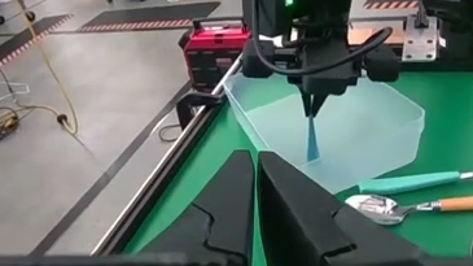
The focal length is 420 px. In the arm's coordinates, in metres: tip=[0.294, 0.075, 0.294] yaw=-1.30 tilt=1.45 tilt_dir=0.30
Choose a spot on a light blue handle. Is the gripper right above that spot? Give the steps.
Light blue handle: pixel (392, 186)
Going straight down, the gripper lands: below the picture
Error right in the picture: about 0.131 m
Error up in the picture: about 0.288 m
Picture right, in the arm's axes = (cos(yaw), sin(yaw)) = (cos(-1.30), sin(-1.30)) = (0.267, -0.964)
Picture up, in the arm's axes = (-sin(yaw), cos(yaw)) = (0.964, 0.267)
Move = error right * picture right + error up * picture up = 0.131 * (0.267, -0.964) + 0.288 * (0.964, 0.267) = (0.313, -0.049) m
Goal = tip + move = (0.294, 0.075) + (0.313, -0.049) = (0.607, 0.026) m
Distance to move = sqrt(0.313^2 + (-0.049)^2) = 0.317 m
Lined up (within 0.02 m)? 0.317 >= 0.02, so no
